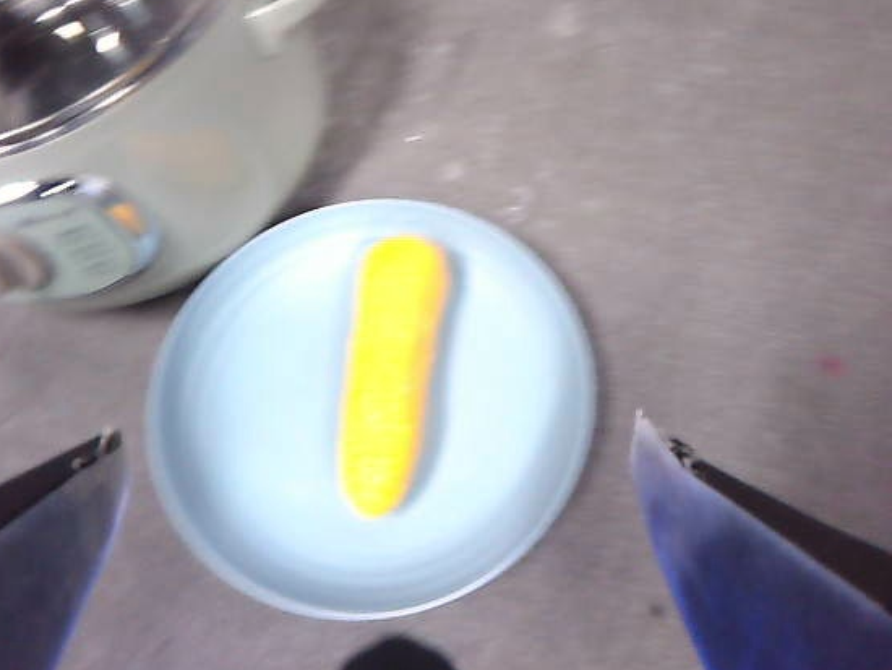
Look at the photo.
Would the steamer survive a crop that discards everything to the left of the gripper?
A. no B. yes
A
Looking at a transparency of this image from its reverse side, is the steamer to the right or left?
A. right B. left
A
